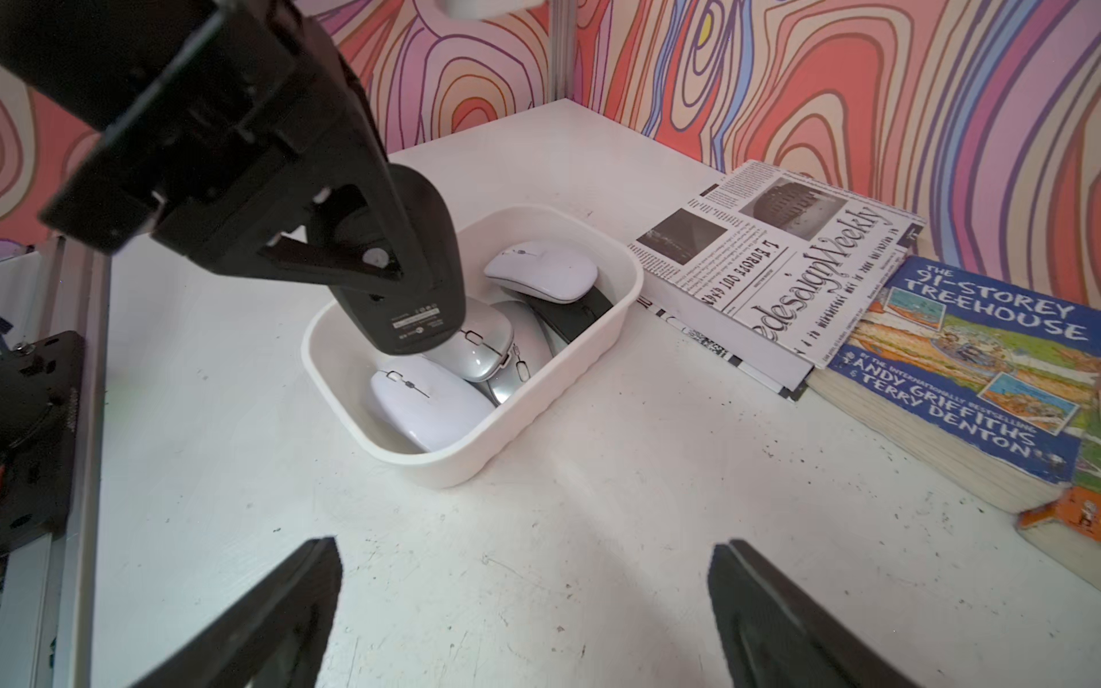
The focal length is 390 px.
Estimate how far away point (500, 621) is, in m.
0.218
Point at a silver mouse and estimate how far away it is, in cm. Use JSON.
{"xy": [529, 352], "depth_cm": 31.1}
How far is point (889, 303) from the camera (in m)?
0.332
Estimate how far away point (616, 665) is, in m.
0.205
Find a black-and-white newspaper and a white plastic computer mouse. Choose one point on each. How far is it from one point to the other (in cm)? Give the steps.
Black-and-white newspaper: at (777, 247), depth ≈ 36.2 cm
White plastic computer mouse: at (548, 270), depth ≈ 34.3 cm
Gap in the image plane ≈ 21.8 cm
Depth gap = 36.2 − 34.3 = 1.9 cm
Total distance = √(gap in the image plane² + depth gap²) = √(21.8² + 1.9²) = 21.9 cm
